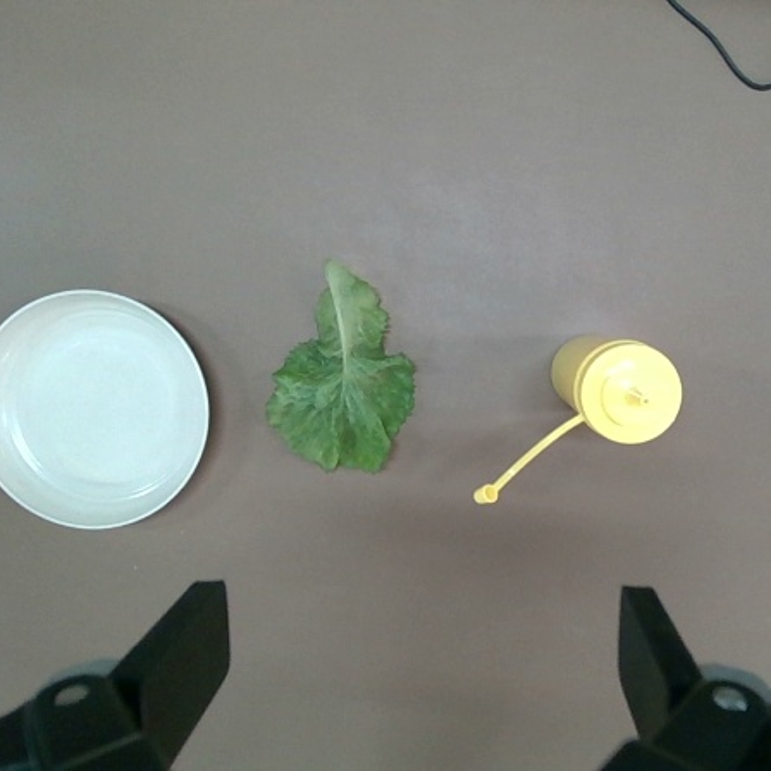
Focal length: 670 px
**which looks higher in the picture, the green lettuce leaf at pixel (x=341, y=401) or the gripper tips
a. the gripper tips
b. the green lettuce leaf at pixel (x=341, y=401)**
b

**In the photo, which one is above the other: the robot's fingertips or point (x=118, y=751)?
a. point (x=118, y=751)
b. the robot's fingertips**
b

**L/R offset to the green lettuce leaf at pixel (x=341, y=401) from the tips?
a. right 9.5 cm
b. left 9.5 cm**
b

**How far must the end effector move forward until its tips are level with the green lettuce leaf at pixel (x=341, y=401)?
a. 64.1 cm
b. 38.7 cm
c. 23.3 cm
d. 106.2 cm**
b

